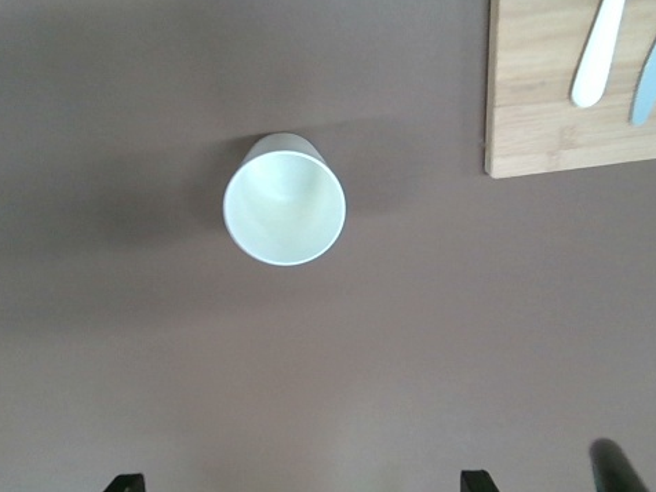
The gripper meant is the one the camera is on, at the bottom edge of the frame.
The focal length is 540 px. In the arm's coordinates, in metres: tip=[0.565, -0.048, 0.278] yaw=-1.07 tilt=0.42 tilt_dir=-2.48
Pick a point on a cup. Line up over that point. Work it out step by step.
Cup: at (284, 207)
Where the gripper would land: (293, 180)
Error right in the image ~ -0.007 m
Error up in the image ~ -0.020 m
Image right, in the arm's axes = (cos(yaw), sin(yaw)) = (cos(-1.07), sin(-1.07)) = (0.480, -0.877)
Image up, in the arm's axes = (-sin(yaw), cos(yaw)) = (0.877, 0.480)
Move = error right * image right + error up * image up = -0.007 * (0.480, -0.877) + (-0.020) * (0.877, 0.480) = (-0.021, -0.003) m
New position = tip + move = (0.565, -0.048) + (-0.021, -0.003) = (0.544, -0.051) m
Length of the move = sqrt((-0.021)**2 + (-0.003)**2) = 0.021 m
Lined up to begin with (within 0.02 m)? 0.021 >= 0.02, so no
